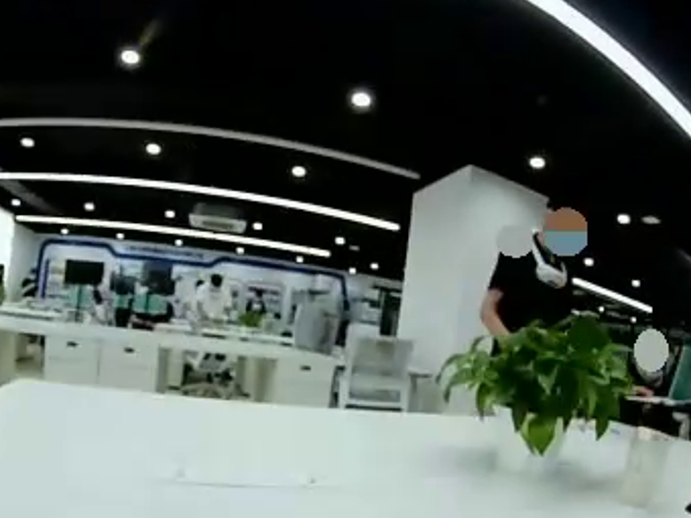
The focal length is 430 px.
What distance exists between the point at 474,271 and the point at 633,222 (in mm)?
1970

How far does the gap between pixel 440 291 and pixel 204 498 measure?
122.36 inches

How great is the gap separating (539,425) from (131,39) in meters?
2.991

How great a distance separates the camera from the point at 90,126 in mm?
3444

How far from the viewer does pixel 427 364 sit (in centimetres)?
327.2

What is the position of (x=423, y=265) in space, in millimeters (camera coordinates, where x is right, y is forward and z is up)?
(692, 3775, -43)

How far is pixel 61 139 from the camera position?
3.581 m

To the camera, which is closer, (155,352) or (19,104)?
(155,352)

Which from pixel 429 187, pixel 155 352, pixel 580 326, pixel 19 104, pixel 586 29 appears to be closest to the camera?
pixel 580 326

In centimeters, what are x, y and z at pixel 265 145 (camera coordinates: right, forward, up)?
(-77.1, 413.3, 115.7)

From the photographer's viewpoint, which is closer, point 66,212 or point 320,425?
point 320,425

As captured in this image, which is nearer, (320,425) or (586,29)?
(320,425)

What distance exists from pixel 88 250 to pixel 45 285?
2.545 ft

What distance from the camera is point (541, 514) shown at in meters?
0.519

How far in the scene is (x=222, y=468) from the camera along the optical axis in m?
0.576

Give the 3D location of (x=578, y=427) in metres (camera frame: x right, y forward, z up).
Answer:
(0.854, 1.295, -0.558)

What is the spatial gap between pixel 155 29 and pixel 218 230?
10.574 feet

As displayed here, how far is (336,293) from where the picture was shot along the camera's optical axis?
17.930ft

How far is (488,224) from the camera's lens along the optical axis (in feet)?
10.907

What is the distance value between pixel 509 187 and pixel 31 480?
367.9 centimetres

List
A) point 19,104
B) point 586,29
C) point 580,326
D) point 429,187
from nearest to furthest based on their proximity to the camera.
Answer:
point 580,326 < point 586,29 < point 19,104 < point 429,187

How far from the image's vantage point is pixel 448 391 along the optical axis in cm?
80.5

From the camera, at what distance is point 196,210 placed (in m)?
5.228
